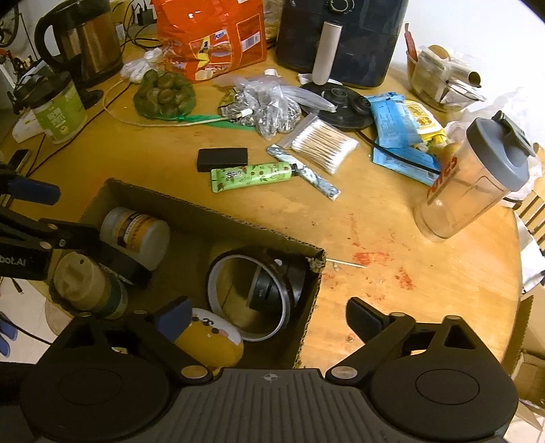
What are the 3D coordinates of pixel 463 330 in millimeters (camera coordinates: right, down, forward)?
(69, 33, 68)

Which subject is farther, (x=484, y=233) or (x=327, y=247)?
(x=484, y=233)

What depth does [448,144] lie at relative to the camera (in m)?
0.339

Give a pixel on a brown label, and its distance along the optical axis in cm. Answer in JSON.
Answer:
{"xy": [135, 231], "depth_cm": 21.7}

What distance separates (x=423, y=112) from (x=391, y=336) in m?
0.484

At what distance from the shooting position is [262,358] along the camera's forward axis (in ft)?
0.732

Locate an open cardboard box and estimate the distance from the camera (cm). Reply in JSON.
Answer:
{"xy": [204, 213], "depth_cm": 21.8}

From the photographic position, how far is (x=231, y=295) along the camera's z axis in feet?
0.819

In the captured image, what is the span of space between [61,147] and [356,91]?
0.602 metres

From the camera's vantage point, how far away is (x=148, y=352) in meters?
0.063

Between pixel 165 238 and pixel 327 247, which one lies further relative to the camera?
pixel 327 247

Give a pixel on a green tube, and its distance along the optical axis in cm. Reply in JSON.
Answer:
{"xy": [252, 175], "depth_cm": 30.6}

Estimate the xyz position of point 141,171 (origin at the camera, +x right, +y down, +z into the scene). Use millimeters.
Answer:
(-182, -95, 322)

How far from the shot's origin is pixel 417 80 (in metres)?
0.448

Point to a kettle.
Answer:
(81,44)

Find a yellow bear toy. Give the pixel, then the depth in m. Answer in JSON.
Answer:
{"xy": [207, 344], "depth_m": 0.186}

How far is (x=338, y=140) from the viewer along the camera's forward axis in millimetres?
339

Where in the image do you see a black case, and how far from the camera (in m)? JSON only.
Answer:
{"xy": [223, 159], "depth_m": 0.319}

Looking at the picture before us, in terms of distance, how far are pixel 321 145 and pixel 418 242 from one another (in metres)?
0.189

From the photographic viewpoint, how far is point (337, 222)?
12.06 inches

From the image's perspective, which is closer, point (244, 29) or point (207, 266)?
point (207, 266)

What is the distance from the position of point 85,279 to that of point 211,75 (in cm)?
43.8

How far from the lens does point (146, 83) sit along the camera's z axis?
35.1 centimetres
